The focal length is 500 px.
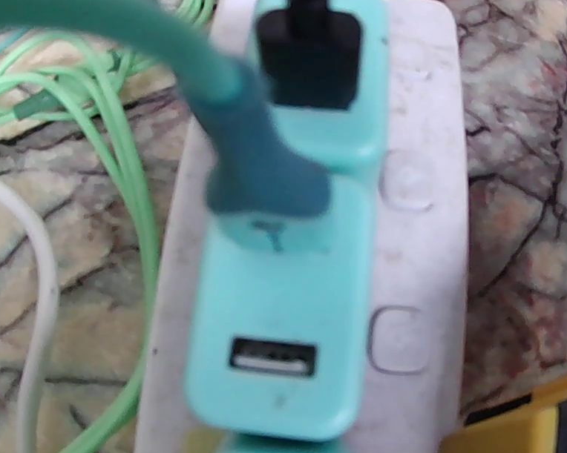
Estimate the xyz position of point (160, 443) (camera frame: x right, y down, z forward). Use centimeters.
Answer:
(-2.8, 4.9, 10.3)

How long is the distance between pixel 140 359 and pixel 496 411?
98 mm

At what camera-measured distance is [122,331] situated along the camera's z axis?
0.14 m

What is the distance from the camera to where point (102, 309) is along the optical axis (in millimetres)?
141

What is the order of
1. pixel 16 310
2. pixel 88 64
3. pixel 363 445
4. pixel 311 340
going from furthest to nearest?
pixel 88 64 > pixel 16 310 > pixel 363 445 > pixel 311 340

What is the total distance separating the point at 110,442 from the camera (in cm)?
12.9

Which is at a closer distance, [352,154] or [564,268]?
[352,154]

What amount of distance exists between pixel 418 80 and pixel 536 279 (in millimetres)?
78

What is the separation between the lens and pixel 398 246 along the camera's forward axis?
121 mm

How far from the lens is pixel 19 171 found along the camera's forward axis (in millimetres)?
153

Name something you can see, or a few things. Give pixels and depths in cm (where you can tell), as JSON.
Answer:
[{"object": "white plastic power strip", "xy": [424, 108], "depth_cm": 13.5}, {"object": "black cable", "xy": [302, 27]}]

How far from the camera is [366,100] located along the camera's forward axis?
8.3 centimetres

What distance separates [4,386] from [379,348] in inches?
4.48

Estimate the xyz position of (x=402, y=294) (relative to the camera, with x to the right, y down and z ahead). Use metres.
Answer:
(0.029, 0.016, 0.117)

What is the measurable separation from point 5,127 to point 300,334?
0.15 metres

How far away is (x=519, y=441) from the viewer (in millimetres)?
78

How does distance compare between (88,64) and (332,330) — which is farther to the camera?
(88,64)

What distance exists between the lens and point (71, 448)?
11.7cm
